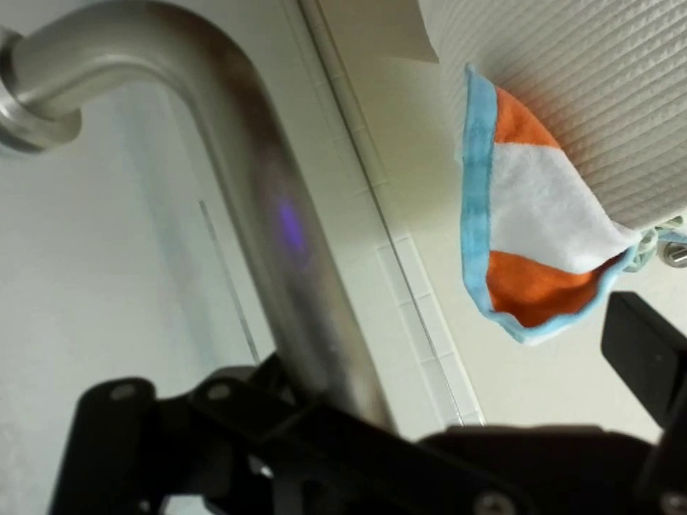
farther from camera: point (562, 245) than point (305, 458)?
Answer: yes
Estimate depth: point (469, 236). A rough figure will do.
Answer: Roughly 416 millimeters.
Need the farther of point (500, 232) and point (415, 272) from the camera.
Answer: Point (415, 272) sits farther back.
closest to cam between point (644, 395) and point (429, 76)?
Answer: Going with point (644, 395).
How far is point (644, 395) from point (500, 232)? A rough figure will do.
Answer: I get 278 millimeters.
